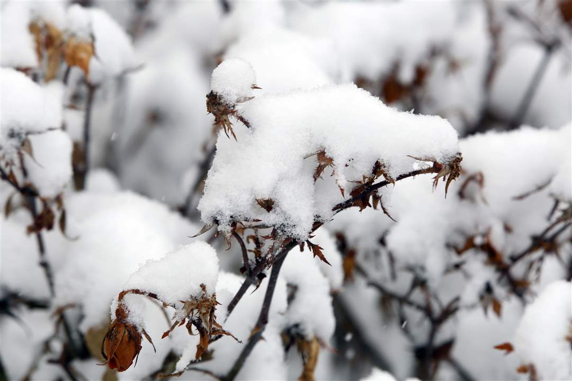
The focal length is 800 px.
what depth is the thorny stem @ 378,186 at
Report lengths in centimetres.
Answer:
31.9 centimetres
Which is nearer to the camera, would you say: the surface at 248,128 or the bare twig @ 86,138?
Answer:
The surface at 248,128
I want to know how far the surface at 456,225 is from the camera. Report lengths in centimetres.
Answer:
50.3 centimetres
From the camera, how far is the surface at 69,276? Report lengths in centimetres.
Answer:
46.6 centimetres
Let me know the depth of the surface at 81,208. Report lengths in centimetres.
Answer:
53.7 centimetres
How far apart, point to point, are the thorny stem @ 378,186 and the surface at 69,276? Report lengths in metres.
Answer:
0.226 metres
